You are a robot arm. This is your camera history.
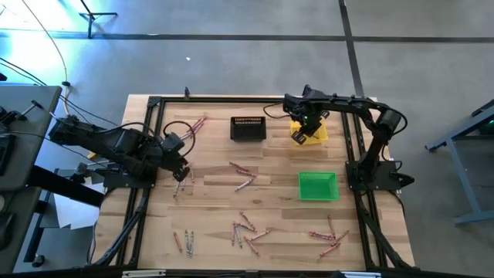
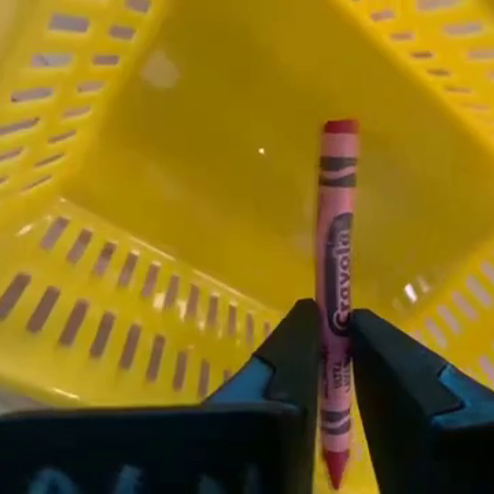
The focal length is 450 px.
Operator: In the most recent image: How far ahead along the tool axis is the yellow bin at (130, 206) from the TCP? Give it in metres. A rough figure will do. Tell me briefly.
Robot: 0.03 m more.
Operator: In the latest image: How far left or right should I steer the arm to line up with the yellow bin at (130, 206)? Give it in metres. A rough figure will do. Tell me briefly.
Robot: Roughly 0.06 m left.
